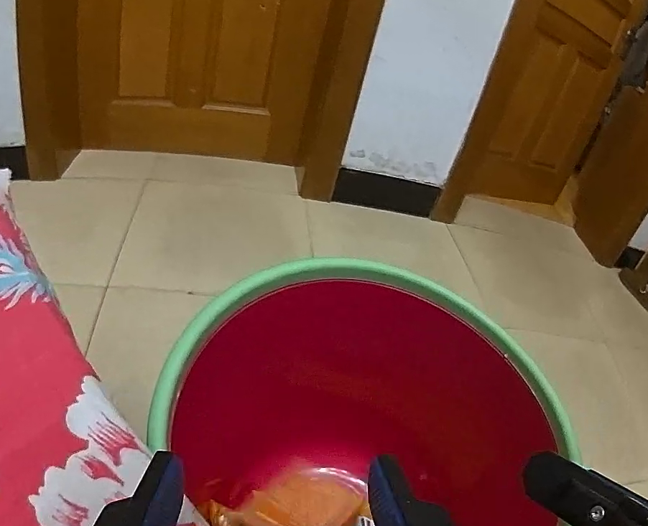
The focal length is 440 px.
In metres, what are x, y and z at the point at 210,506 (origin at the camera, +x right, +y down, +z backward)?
(-0.089, 0.192, -0.306)

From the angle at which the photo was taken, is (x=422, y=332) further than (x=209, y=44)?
No

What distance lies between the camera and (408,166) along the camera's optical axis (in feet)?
4.536

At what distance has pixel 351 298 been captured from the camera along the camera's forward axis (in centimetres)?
30.7

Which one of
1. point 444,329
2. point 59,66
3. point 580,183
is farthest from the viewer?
point 580,183

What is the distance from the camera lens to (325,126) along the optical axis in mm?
1263

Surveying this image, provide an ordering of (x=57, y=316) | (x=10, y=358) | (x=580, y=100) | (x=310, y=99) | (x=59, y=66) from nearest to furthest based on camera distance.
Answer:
(x=10, y=358) < (x=57, y=316) < (x=59, y=66) < (x=310, y=99) < (x=580, y=100)

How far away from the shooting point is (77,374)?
6.71 inches

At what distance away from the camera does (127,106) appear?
1328 mm

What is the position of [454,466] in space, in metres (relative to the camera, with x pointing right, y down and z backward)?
(0.113, 0.164, -0.331)

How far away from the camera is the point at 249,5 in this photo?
1.190 metres

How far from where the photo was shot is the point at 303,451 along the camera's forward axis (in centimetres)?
40.0

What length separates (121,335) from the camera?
0.852 metres

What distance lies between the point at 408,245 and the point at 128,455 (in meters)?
1.246

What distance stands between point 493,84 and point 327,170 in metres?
0.587

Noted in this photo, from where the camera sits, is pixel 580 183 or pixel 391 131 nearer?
pixel 391 131

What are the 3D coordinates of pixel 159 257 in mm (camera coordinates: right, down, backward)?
(-406, -21, -1057)

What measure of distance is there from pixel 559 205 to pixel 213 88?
5.538 feet

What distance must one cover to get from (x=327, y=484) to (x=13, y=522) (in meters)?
0.330

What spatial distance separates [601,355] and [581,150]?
1080mm

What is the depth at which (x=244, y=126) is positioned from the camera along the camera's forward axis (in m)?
1.446

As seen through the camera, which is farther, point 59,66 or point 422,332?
point 59,66

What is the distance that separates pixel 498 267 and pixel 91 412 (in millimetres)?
1420
